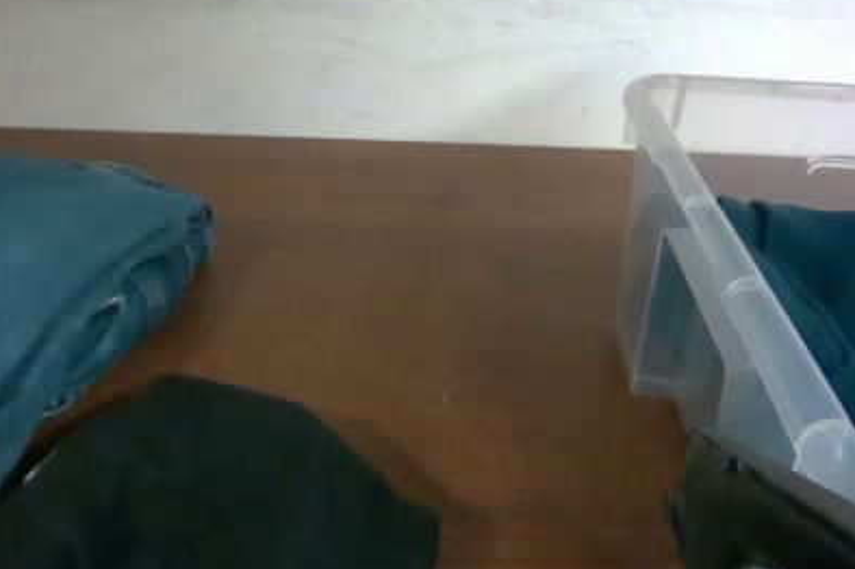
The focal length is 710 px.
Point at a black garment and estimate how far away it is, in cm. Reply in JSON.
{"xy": [205, 504], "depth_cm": 24.5}
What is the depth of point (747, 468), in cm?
8.0
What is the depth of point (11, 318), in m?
0.30
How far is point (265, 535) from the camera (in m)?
0.23
